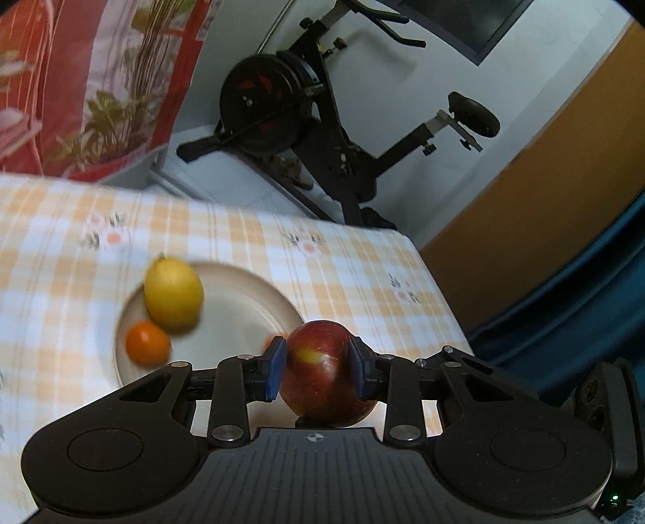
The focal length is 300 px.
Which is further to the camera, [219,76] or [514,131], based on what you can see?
[219,76]

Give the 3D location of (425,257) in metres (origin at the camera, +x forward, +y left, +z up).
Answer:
(0.844, -0.320, 0.045)

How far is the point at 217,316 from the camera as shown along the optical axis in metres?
0.29

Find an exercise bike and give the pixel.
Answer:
(322,121)

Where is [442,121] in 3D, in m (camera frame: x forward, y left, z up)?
(0.875, -0.432, 0.517)

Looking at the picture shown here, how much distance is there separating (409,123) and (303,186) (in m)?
0.59

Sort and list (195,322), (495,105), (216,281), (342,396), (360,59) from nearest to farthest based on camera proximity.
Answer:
(342,396)
(195,322)
(216,281)
(495,105)
(360,59)

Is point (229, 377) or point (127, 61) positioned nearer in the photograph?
point (229, 377)

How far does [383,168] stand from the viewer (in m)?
1.05

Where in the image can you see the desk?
[363, 258]

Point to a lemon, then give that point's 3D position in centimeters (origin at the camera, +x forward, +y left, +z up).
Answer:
(172,299), at (23.2, 12.0, -2.2)

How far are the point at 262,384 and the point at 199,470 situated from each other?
0.06m

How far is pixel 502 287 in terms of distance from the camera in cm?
75.6

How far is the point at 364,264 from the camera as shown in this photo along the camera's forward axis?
0.48 metres

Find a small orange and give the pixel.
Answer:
(147, 342)

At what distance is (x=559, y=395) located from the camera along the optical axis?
469 mm

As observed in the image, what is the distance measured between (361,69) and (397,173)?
0.52m

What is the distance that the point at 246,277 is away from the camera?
0.32m

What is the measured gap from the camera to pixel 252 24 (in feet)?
3.29

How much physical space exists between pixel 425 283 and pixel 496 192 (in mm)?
366

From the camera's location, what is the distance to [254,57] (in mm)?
1008
